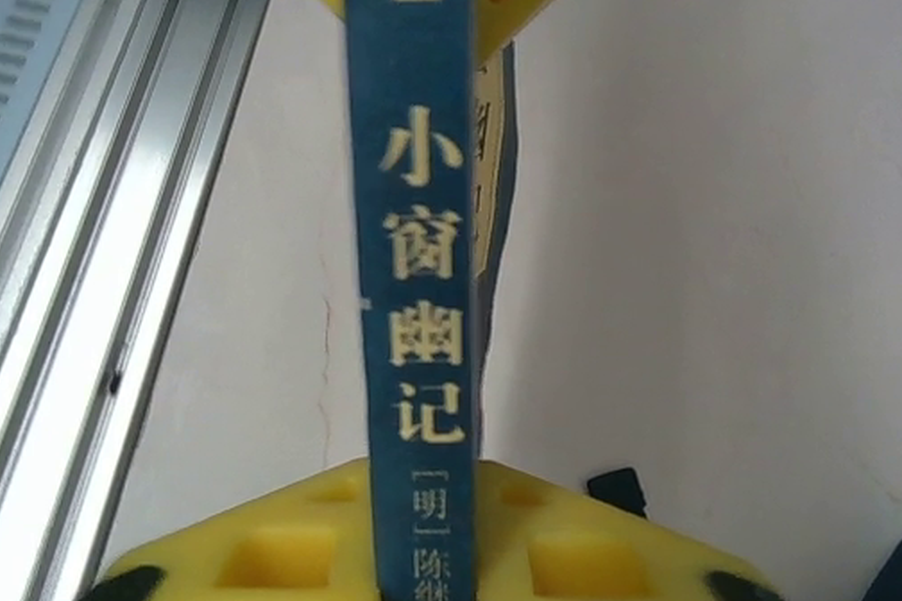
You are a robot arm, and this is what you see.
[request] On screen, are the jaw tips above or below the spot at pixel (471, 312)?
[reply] below
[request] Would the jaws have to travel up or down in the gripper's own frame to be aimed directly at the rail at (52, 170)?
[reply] down
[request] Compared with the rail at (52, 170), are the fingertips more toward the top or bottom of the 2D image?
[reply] bottom
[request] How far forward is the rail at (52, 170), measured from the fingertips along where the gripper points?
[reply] 23.4 cm
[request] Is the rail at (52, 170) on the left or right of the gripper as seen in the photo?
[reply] left
